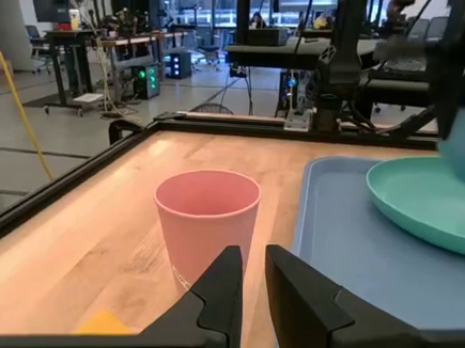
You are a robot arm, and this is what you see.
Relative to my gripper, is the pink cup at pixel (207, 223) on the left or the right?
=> left
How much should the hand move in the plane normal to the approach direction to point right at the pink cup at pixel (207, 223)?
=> 18mm left / 42mm down
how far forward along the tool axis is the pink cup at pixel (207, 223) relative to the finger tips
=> 117mm
